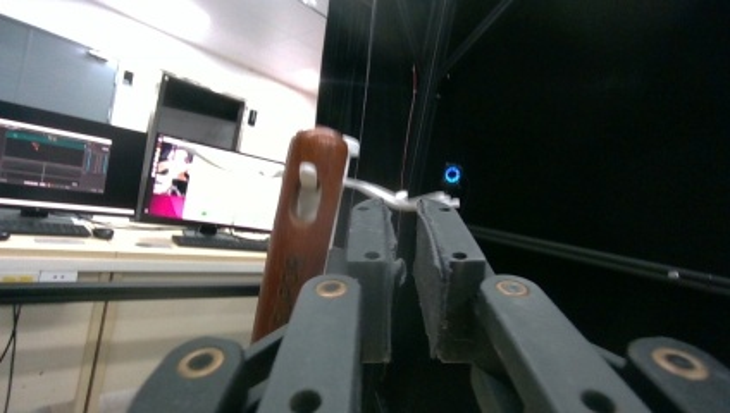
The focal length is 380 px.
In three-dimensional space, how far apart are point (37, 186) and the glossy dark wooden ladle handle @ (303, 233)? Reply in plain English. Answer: Approximately 5.3 feet.
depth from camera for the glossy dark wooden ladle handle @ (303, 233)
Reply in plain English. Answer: It's about 0.3 feet away.
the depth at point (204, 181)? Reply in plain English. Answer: Somewhere near 5.3 feet.
